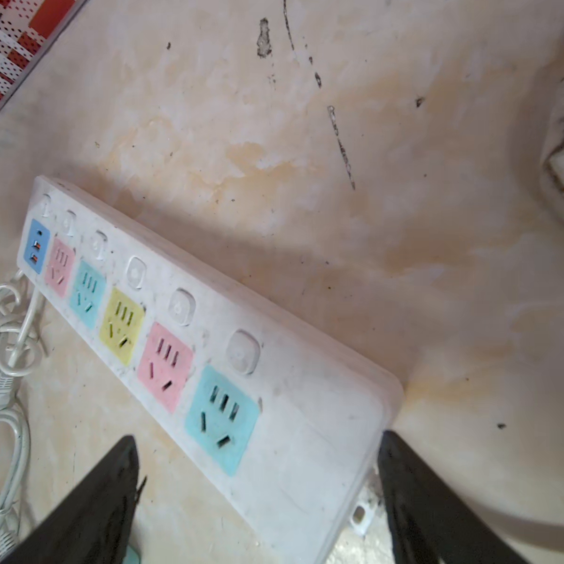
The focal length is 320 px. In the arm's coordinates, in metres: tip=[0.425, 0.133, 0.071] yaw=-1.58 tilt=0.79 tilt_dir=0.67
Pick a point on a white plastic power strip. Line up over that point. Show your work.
White plastic power strip: pixel (275, 406)
Where the gripper would land: (305, 423)
Error right in the picture: about -0.013 m
Error up in the picture: about 0.004 m
Picture right, in the arm's axes = (cos(yaw), sin(yaw)) = (cos(-1.58), sin(-1.58)) = (-0.009, -1.000)
Picture up, in the arm's axes = (-sin(yaw), cos(yaw)) = (1.000, -0.009)
Move = error right * picture right + error up * picture up = -0.013 * (-0.009, -1.000) + 0.004 * (1.000, -0.009) = (0.004, 0.013) m
New position = tip + move = (0.425, 0.133) + (0.004, 0.013) = (0.429, 0.146) m
Distance to move = sqrt(0.004^2 + 0.013^2) = 0.014 m
Lined up already (within 0.02 m)? 0.014 < 0.02, so yes
